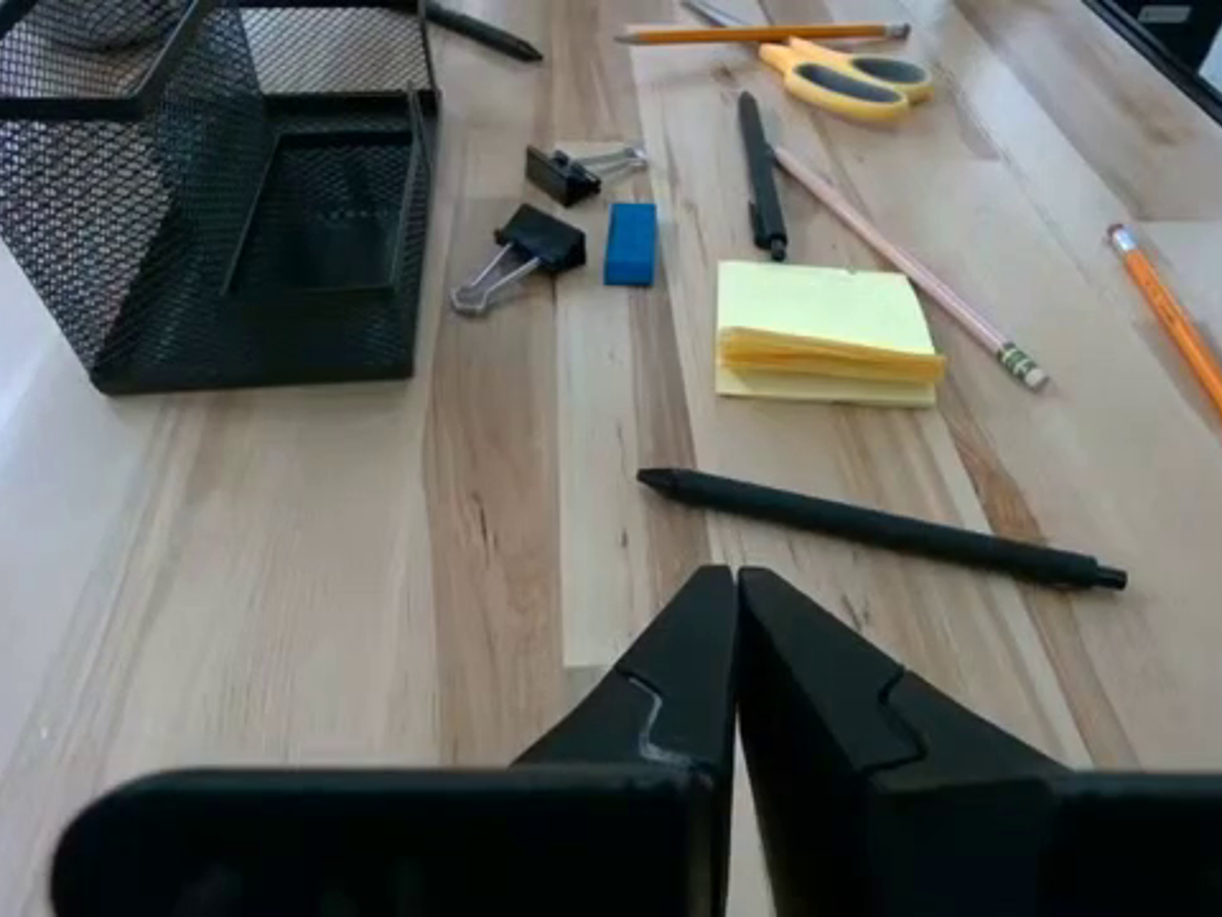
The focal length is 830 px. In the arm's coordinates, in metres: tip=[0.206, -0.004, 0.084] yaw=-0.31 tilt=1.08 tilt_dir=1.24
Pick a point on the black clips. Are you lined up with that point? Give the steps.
Black clips: at (523, 248)
Where the gripper would land if lowered straight down: (705, 859)
Offset right in the picture ≈ -0.069 m
Offset up in the picture ≈ 0.224 m
Picture right, in the arm's axes = (cos(yaw), sin(yaw)) = (cos(-0.31), sin(-0.31)) = (0.952, -0.305)
Picture up, in the arm's axes = (-sin(yaw), cos(yaw)) = (0.305, 0.952)
Move = offset right × picture right + offset up × picture up = -0.069 × (0.952, -0.305) + 0.224 × (0.305, 0.952) = (0.003, 0.234) m
New position = tip + move = (0.206, -0.004) + (0.003, 0.234) = (0.209, 0.230) m
Distance to move = √(0.003² + 0.234²) = 0.234 m
Lined up (within 0.02 m)? 0.234 ≥ 0.02, so no
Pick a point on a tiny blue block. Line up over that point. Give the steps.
Tiny blue block: at (630, 240)
Where the gripper would land if lowered straight down: (705, 859)
Offset right in the picture ≈ -0.026 m
Offset up in the picture ≈ 0.233 m
Picture right, in the arm's axes = (cos(yaw), sin(yaw)) = (cos(-0.31), sin(-0.31)) = (0.952, -0.305)
Picture up, in the arm's axes = (-sin(yaw), cos(yaw)) = (0.305, 0.952)
Move = offset right × picture right + offset up × picture up = -0.026 × (0.952, -0.305) + 0.233 × (0.305, 0.952) = (0.046, 0.230) m
New position = tip + move = (0.206, -0.004) + (0.046, 0.230) = (0.252, 0.226) m
Distance to move = √(0.046² + 0.230²) = 0.235 m
Lined up to begin with (within 0.02 m)? 0.235 ≥ 0.02, so no
